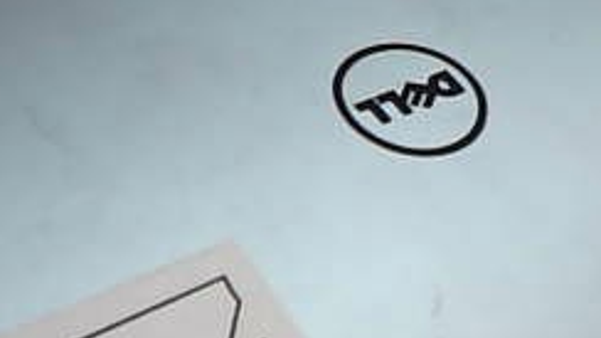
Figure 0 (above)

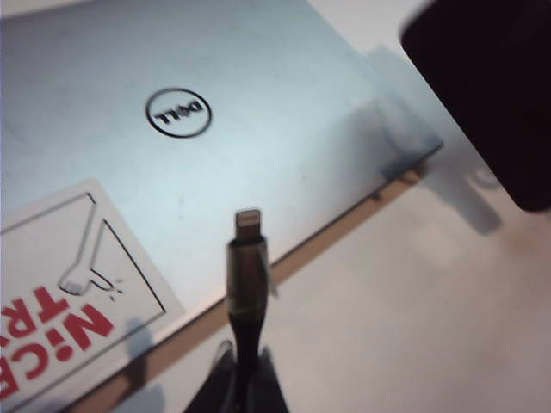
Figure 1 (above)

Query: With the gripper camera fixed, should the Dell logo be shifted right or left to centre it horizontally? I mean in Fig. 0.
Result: left
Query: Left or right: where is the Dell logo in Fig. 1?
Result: left
